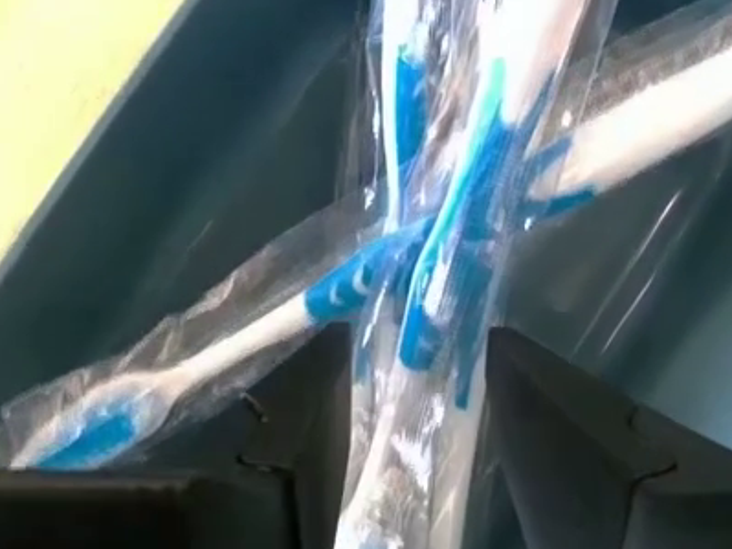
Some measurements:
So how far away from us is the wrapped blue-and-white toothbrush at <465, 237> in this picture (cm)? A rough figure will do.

11 centimetres

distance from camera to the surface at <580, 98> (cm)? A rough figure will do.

11 centimetres

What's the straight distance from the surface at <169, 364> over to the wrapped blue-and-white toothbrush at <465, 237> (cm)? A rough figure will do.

6 centimetres

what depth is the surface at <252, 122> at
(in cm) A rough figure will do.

15 centimetres

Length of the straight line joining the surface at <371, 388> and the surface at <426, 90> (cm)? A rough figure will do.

6 centimetres

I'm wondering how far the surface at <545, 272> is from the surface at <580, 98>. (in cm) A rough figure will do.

5 centimetres

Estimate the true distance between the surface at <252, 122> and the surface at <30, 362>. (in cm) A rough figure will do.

8 centimetres

